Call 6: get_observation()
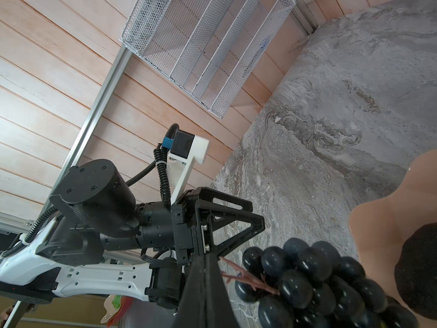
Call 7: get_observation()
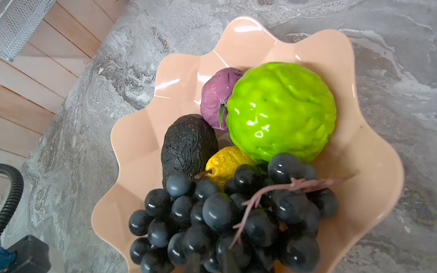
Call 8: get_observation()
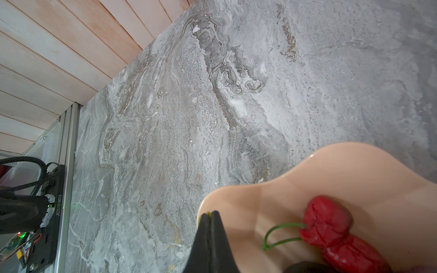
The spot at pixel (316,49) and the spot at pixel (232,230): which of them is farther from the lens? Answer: The spot at pixel (316,49)
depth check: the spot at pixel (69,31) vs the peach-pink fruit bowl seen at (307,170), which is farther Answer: The spot at pixel (69,31)
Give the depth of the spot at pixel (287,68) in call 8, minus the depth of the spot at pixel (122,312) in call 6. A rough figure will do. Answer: -515 millimeters
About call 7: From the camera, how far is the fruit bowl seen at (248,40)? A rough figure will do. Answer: 214 millimeters
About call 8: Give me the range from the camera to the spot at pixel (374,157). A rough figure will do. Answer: 88 millimeters
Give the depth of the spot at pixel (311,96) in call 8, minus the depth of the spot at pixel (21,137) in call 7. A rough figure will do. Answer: -378 millimeters
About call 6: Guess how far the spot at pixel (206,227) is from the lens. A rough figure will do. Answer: 197 millimeters
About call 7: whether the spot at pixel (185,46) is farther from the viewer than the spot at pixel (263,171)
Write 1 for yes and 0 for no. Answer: 1
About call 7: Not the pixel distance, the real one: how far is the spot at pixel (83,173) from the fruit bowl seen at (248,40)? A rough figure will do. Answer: 342 millimeters
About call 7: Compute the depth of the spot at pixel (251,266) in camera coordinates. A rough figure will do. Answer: 107 millimeters
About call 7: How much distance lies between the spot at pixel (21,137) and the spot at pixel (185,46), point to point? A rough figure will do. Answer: 535 millimeters
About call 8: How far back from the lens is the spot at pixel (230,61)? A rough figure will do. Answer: 256 millimeters
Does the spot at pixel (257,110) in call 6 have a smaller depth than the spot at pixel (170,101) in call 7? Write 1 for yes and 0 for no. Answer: 0
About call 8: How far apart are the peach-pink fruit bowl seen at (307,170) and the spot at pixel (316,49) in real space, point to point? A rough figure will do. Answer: 169 millimeters
